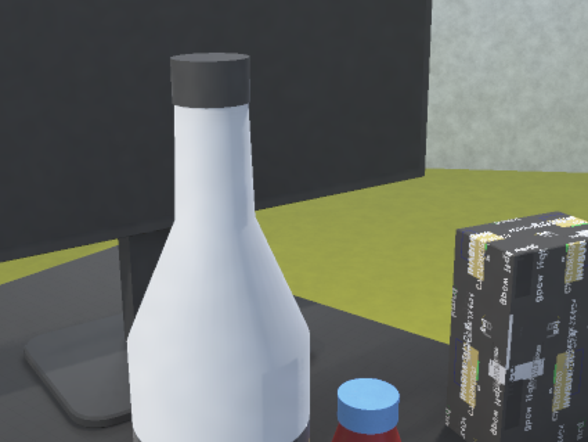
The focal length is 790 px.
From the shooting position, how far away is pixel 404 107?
2.623 feet

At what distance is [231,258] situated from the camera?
301 mm

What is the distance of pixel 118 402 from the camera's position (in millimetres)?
617

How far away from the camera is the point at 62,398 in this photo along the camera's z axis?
624 millimetres

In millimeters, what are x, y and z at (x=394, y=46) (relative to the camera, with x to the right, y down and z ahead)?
(99, -171, 772)

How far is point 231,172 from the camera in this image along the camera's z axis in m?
0.30

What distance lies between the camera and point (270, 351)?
11.97 inches

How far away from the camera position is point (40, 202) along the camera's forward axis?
1.991 ft

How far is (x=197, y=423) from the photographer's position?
302 mm

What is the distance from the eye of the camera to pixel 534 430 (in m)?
0.56
